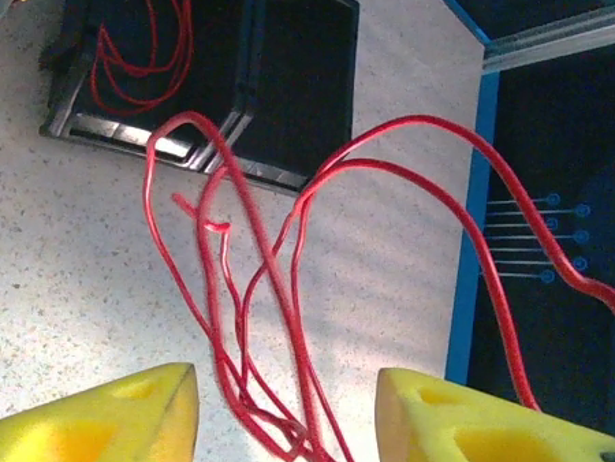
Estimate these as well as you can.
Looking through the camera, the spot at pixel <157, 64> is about 40.9 cm away.
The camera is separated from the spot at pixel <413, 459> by 7.5 cm.
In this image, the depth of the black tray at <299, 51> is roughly 50.8 cm.
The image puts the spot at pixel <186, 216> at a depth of 43.4 cm.
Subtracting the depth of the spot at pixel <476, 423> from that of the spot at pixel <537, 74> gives 75.7 cm.
